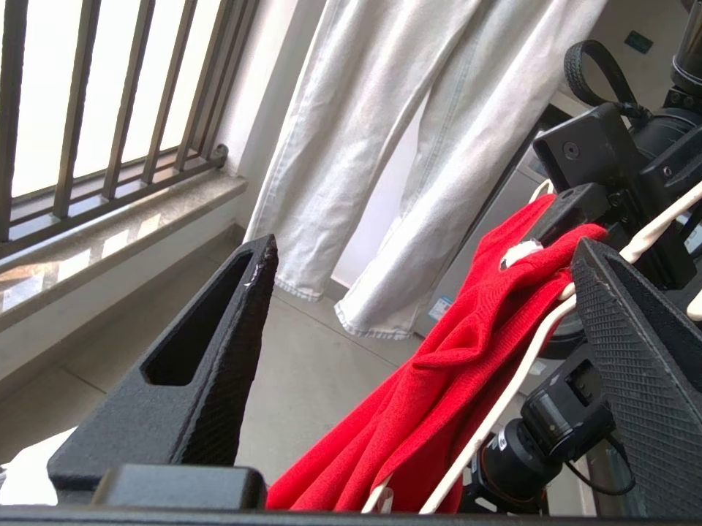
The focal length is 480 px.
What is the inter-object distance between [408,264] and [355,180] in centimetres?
17.8

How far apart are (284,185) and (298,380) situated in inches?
26.19

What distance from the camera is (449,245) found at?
82.7 cm

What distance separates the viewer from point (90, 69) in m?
0.85

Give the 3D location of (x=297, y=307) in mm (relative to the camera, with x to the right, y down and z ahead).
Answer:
(-179, 150, 1617)

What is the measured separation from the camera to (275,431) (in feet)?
3.93

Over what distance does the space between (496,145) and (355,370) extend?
3.175 ft

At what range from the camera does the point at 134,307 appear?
1322 mm

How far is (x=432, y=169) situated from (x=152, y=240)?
28.84 inches

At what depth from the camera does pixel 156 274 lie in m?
1.35

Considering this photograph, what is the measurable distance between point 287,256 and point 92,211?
44.3cm

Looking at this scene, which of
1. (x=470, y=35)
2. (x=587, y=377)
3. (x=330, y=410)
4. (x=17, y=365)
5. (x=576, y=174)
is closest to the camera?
(x=576, y=174)

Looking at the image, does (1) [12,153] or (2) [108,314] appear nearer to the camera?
(1) [12,153]

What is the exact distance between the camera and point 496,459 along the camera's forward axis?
1.861 ft

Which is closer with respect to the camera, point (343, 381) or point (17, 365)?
point (17, 365)

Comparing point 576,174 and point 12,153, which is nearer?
point 576,174

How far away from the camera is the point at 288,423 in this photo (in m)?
1.23

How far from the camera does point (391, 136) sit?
811 mm

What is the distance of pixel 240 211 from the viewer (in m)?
1.67

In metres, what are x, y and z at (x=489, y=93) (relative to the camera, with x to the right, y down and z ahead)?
(0.215, -0.263, 0.724)

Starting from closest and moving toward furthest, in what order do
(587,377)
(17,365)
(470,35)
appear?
1. (587,377)
2. (470,35)
3. (17,365)

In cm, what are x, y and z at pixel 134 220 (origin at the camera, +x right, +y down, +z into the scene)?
(-51.5, -10.0, 116.8)

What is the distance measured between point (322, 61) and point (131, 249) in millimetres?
620
